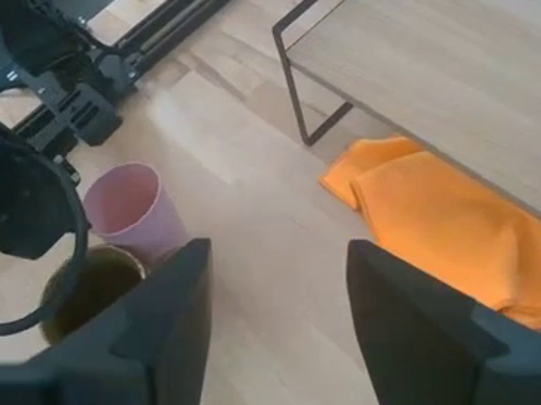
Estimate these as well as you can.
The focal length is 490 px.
Input: The distance from the gripper fingertips to the pink cup is what?
Output: 0.416 meters
